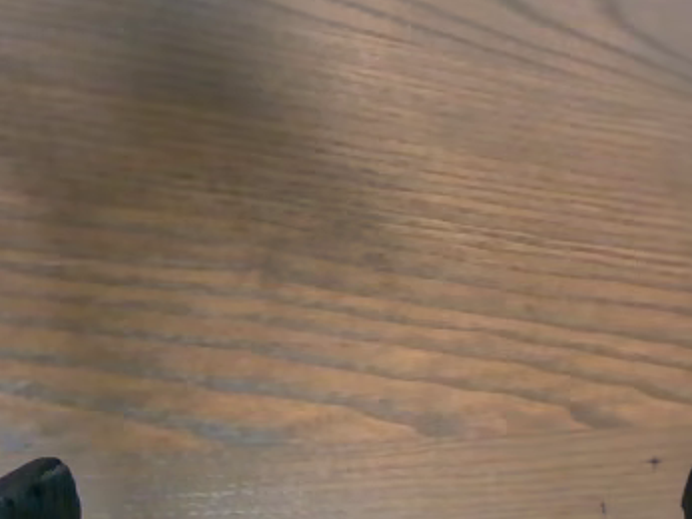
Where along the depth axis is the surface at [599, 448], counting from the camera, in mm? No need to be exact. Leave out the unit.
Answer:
307
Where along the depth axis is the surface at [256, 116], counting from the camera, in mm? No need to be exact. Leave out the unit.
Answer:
295
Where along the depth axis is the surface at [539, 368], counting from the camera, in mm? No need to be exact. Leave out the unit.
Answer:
308
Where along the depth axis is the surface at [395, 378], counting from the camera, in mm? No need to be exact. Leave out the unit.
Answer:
285
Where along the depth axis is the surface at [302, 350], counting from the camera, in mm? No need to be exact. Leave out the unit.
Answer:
276
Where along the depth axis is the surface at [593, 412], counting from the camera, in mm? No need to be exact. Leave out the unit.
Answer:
311
